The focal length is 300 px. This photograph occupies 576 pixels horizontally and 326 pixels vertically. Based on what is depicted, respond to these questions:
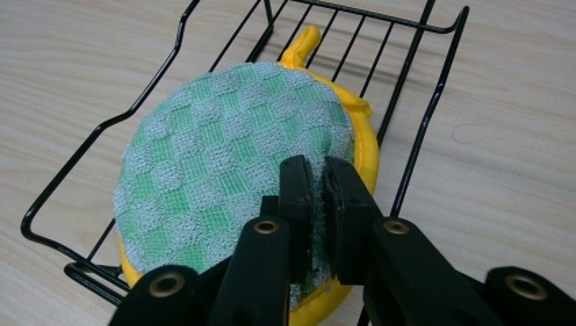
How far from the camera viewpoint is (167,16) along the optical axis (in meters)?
0.254

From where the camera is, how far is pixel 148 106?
0.217 metres

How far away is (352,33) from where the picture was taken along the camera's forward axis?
220mm

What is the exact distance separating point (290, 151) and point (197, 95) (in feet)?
0.196

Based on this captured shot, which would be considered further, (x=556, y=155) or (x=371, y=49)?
(x=371, y=49)

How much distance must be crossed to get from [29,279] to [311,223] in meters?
0.195

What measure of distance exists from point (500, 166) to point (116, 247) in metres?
0.230

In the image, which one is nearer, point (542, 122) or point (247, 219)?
point (247, 219)

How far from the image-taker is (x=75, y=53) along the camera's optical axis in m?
0.250

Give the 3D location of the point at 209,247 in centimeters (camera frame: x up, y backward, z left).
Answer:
(-2.6, -9.0, 2.4)

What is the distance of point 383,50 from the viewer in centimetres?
21.0

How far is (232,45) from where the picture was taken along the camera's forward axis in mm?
231

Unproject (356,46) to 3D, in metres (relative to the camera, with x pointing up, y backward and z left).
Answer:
(0.084, -0.215, -0.050)

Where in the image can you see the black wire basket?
(438, 88)

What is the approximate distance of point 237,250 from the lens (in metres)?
0.063

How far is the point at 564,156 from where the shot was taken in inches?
6.52

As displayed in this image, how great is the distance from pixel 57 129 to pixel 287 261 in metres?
0.238

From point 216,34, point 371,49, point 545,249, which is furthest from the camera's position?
point 216,34
